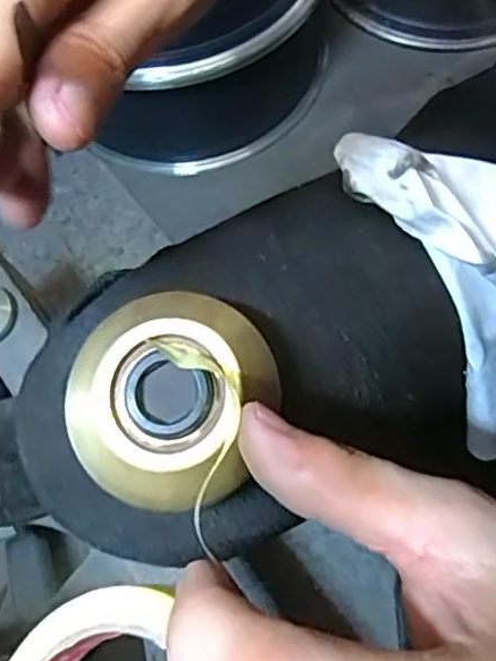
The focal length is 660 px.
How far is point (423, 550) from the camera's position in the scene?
0.533 ft

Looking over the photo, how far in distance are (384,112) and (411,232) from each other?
0.835 m

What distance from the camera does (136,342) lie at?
0.197 metres

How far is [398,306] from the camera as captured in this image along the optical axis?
26.5 cm

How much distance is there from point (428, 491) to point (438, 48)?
1010 millimetres

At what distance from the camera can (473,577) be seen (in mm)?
156

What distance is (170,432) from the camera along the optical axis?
7.59 inches

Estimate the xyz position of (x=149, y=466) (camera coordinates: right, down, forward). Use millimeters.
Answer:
(-27, 36, 193)

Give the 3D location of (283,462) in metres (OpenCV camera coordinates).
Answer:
(0.009, 0.031, 0.171)

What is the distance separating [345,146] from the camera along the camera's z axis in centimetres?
27.7

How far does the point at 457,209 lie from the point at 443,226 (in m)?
0.020

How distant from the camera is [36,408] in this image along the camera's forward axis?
0.235 m

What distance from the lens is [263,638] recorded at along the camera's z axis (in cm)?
12.3

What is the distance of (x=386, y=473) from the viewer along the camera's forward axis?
0.564 ft

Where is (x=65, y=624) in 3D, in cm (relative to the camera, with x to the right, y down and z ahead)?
(-4.6, 7.1, 18.0)
